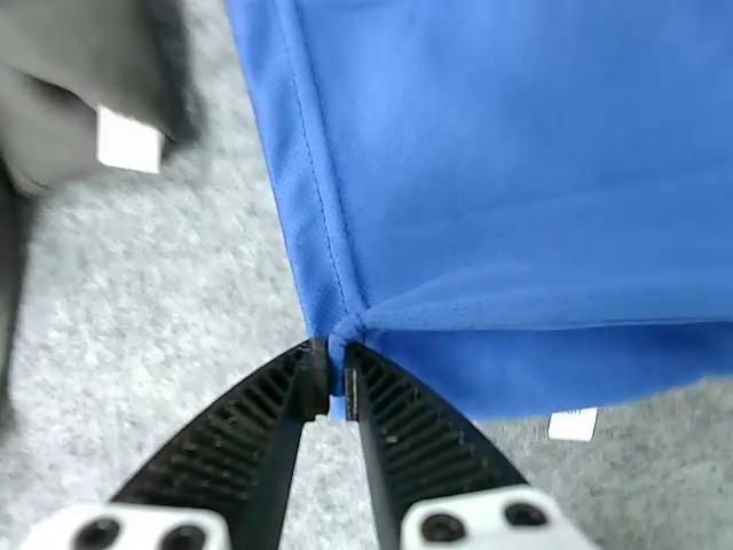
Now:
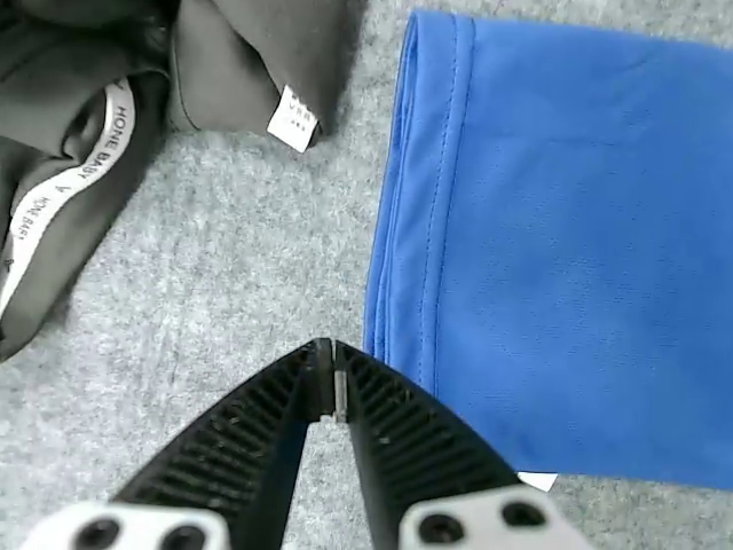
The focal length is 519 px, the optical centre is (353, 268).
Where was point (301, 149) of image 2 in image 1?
[153, 167]
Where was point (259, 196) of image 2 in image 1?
[149, 232]
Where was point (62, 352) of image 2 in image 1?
[25, 456]
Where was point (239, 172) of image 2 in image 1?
[120, 215]
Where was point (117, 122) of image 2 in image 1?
out of view
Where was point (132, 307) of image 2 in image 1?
[71, 390]
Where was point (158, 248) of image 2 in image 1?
[72, 321]
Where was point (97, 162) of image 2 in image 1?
out of view
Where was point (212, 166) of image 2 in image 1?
[90, 219]
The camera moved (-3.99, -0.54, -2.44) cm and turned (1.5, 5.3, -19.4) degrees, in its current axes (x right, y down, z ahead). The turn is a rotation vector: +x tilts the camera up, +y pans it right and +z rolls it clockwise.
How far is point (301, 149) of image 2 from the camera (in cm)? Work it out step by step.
In image 1: (153, 167)
Lens distortion: small
Without the rotation = (153, 167) rotated by (-1.5, -5.3, 19.4) degrees = (143, 107)
Disparity in x = 143 - 301 = -158 px
Pixels from centre = 143 - 353 = -210 px
Depth = (focal length × move right - pixels from centre × move ahead) / disparity = (519 × (-3.99) - (-210) × (-2.44)) / (-158) = (-2070.81 - 512.4) / (-158) = -2583.21 / (-158) = 16.3 cm
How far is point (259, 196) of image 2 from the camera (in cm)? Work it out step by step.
In image 1: (149, 232)
Lens distortion: small
Without the rotation = (149, 232) rotated by (-1.5, -5.3, 19.4) degrees = (116, 168)
Disparity in x = 116 - 259 = -143 px
Pixels from centre = 116 - 353 = -237 px
Depth = (focal length × move right - pixels from centre × move ahead) / disparity = (519 × (-3.99) - (-237) × (-2.44)) / (-143) = (-2070.81 - 578.28) / (-143) = -2649.09 / (-143) = 18.5 cm
